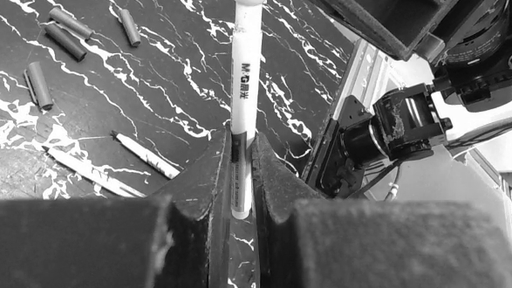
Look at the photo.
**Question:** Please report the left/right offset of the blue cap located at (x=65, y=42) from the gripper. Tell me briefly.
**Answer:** Probably 17.3 centimetres left.

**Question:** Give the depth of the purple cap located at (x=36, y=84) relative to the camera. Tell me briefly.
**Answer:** The purple cap located at (x=36, y=84) sits about 29.3 centimetres away.

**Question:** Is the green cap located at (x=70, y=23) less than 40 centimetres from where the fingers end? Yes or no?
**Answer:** yes

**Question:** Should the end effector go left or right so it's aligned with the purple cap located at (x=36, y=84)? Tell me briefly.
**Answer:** Hmm, left.

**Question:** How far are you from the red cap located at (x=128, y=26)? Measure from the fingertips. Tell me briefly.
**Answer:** approx 27.5 centimetres

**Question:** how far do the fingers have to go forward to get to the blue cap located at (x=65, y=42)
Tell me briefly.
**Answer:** 16.7 centimetres forward.

